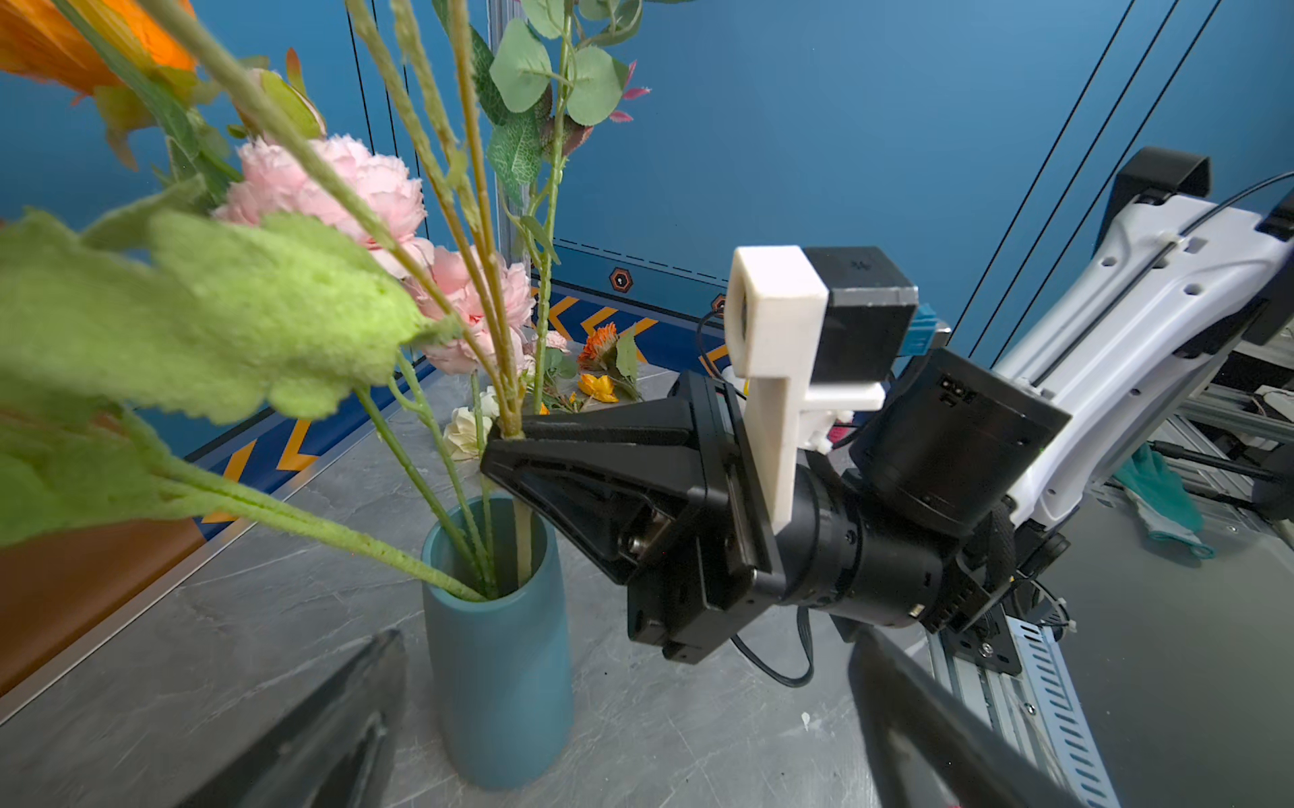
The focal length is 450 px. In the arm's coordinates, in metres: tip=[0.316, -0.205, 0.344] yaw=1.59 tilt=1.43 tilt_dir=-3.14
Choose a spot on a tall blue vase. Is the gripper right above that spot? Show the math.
Tall blue vase: at (501, 646)
Going straight down, the gripper lands: below the picture
Offset right in the picture ≈ -0.053 m
Offset up in the picture ≈ 0.078 m
Picture right, in the arm's axes = (cos(yaw), sin(yaw)) = (cos(1.59), sin(1.59)) = (-0.019, 1.000)
Picture up, in the arm's axes = (-sin(yaw), cos(yaw)) = (-1.000, -0.019)
Move = offset right · picture right + offset up · picture up = -0.053 · (-0.019, 1.000) + 0.078 · (-1.000, -0.019) = (-0.077, -0.054) m
New position = tip + move = (0.316, -0.205) + (-0.077, -0.054) = (0.239, -0.259) m
Distance to move = √((-0.077)² + (-0.054)²) = 0.094 m
Lined up (within 0.02 m)? 0.094 ≥ 0.02, so no
